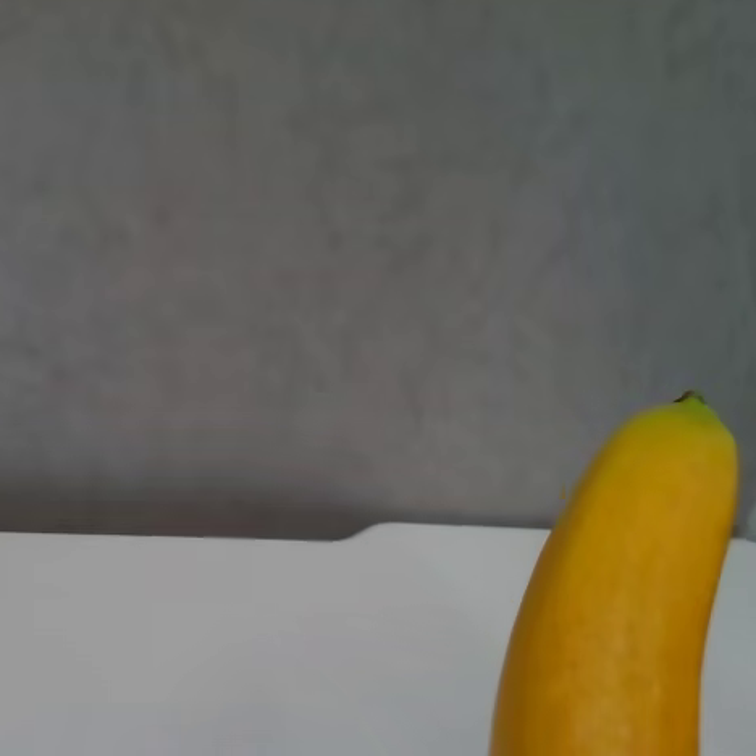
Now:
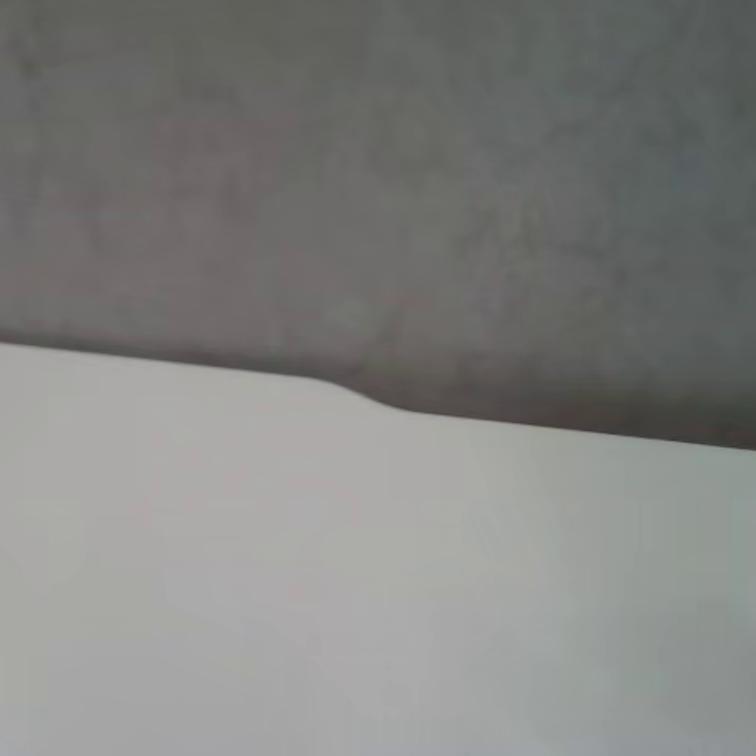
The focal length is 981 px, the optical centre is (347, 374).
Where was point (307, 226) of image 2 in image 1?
out of view
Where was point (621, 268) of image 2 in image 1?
[62, 345]
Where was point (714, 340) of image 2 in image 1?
[170, 413]
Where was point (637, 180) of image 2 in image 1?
[64, 256]
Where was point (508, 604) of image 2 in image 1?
out of view
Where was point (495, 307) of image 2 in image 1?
out of view
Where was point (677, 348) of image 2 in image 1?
[134, 422]
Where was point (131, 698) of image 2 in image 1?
out of view
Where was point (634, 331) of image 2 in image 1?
[86, 408]
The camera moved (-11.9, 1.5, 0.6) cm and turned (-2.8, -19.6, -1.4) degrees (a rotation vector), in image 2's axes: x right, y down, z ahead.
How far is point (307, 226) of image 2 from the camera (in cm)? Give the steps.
Match in image 1: out of view, so can't triangulate
Estimated depth ≈ 53.2 cm
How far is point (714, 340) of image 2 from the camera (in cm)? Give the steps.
Match in image 1: (170, 413)
Lens distortion: small
Without the rotation = (170, 413) rotated by (2.8, 19.6, 1.4) degrees = (509, 364)
Disparity in x = 509 - 714 = -205 px
Pixels from centre = 509 - 347 = 162 px
Depth = (focal length × move right - pixels from centre × move ahead) / disparity = (981 × (-11.9) - 162 × 0.6) / (-205) = (-11673.9 - 97.2) / (-205) = -11771.1 / (-205) = 57.4 cm
